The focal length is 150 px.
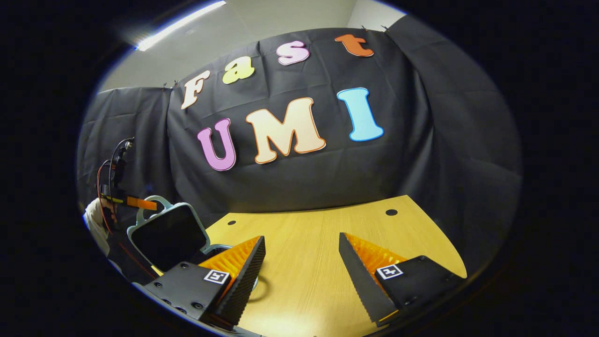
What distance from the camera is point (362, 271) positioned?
0.252 ft

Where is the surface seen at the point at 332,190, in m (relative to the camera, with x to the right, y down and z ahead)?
(0.163, 0.107, 0.741)

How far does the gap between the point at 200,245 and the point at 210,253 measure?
0.065 metres

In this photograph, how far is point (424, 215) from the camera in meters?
0.457

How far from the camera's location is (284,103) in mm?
696

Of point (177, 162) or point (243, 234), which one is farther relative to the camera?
point (177, 162)

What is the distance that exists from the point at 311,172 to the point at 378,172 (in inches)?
13.47

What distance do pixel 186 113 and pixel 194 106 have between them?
0.340ft

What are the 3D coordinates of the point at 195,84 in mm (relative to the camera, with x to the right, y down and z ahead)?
(-839, -795, 775)

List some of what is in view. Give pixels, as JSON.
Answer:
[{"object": "suitcase lid", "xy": [168, 234]}]

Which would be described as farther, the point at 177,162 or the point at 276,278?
the point at 177,162

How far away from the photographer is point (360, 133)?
2.157 feet

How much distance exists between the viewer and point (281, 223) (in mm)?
698

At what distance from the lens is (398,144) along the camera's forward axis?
0.629m

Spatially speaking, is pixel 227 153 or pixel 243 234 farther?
pixel 227 153

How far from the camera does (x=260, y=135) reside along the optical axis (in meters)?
0.746

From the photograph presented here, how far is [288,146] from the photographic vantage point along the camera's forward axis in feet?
2.403

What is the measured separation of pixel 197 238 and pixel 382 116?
1.020 meters
